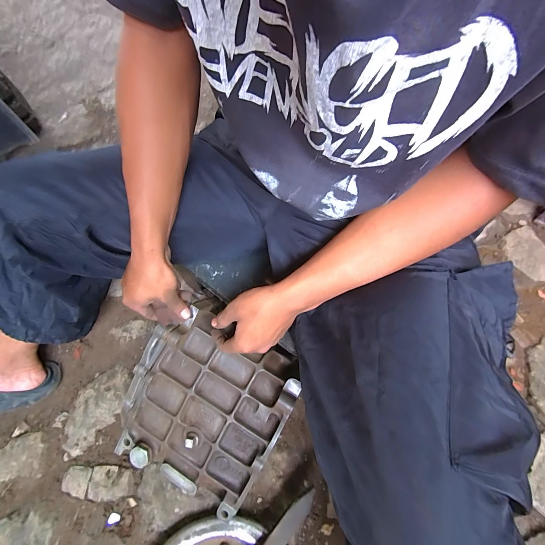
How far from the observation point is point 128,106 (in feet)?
1.03

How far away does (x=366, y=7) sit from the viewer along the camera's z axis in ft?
0.47

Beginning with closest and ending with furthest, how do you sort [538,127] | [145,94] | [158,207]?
[538,127] → [145,94] → [158,207]

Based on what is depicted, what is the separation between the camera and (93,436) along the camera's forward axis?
0.60 m

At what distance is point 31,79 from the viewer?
3.552 ft

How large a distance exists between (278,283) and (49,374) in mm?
620

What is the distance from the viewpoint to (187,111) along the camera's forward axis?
340mm

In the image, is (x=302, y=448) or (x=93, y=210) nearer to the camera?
(x=93, y=210)

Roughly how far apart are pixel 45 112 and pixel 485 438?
1.41 meters

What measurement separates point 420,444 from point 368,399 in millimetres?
49

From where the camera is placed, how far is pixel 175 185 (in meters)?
0.37

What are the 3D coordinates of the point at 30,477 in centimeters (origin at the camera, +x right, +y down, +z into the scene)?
(-48.8, 41.2, 57.7)

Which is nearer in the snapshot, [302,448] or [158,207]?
[158,207]

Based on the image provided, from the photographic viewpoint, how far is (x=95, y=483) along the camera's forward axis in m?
0.56

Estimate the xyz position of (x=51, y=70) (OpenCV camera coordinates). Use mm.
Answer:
(-855, -782, 1110)

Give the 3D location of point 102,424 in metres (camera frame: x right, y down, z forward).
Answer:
(-0.362, 0.324, 0.611)

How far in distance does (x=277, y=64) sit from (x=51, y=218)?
1.181 ft

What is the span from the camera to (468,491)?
0.636ft

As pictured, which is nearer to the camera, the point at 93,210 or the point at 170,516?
the point at 93,210

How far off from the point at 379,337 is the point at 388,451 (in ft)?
0.31

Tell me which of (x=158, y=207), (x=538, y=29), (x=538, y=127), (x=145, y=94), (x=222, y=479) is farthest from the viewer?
(x=222, y=479)

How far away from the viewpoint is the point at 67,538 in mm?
543

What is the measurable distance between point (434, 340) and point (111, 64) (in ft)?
4.77
